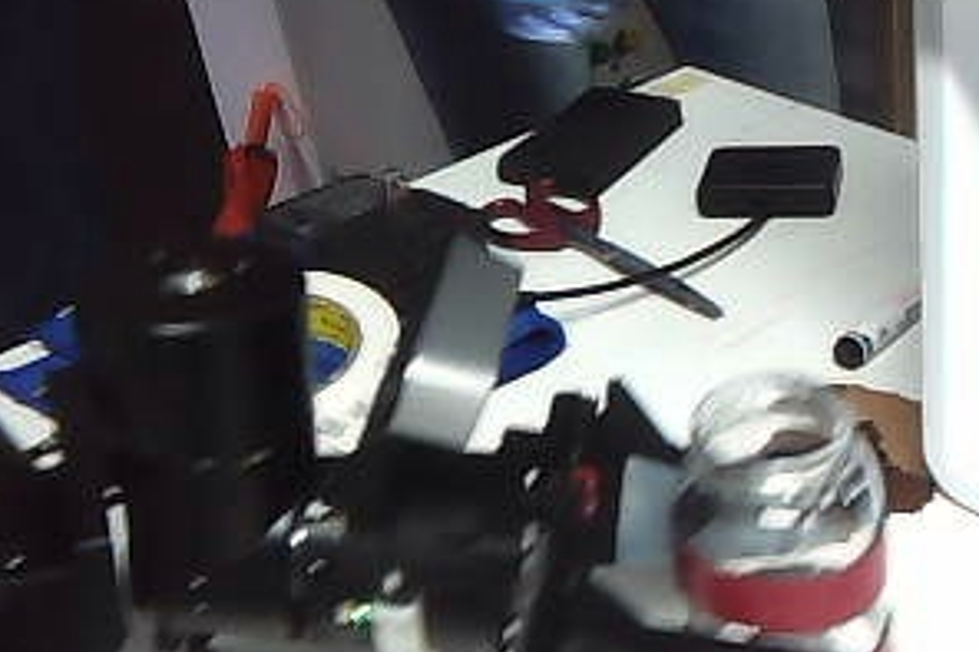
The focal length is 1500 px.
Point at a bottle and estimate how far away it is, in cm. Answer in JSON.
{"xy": [782, 508], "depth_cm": 40.3}
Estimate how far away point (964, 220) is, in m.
0.521
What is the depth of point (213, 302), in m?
0.398
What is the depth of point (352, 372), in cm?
63.6
